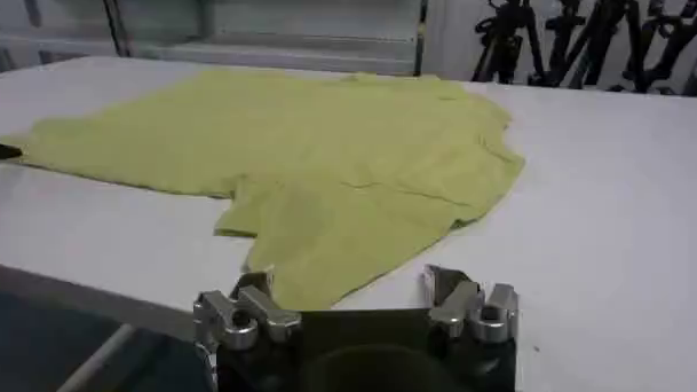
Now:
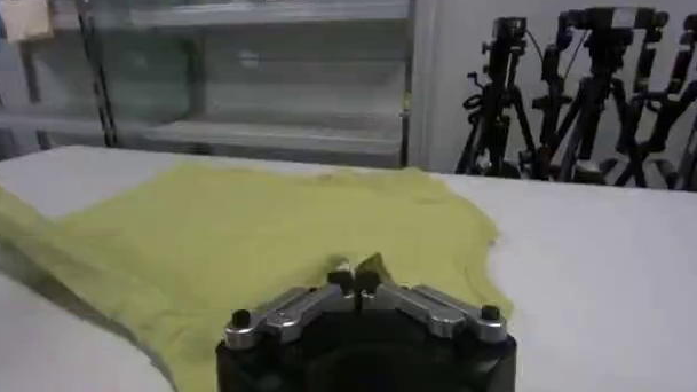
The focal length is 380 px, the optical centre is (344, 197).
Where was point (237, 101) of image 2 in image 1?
[246, 24]
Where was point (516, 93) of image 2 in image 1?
[530, 14]
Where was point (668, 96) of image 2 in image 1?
[682, 20]
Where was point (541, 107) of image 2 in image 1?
[554, 28]
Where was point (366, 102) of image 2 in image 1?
[378, 25]
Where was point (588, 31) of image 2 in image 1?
out of view
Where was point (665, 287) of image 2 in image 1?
[652, 156]
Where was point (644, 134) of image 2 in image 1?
[653, 60]
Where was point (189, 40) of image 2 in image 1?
out of view
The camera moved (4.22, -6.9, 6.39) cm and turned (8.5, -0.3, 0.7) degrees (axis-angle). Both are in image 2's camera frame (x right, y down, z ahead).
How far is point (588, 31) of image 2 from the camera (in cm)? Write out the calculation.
Match in image 1: out of view, so can't triangulate
Depth by eye: about 105.1 cm
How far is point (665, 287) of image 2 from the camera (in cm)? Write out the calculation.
Match in image 1: (652, 156)
Lens distortion: small
Without the rotation = (652, 156) rotated by (-8.5, 0.3, -0.7) degrees = (653, 209)
Disparity in y = 209 - 287 = -78 px
Pixels from centre = 209 - 197 = 12 px
Depth = (focal length * move down - pixels from centre * move ahead) / disparity = (380 * (-6.9) - 12 * 6.39) / (-78) = (-2622 - 76.68) / (-78) = -2698.68 / (-78) = 34.6 cm
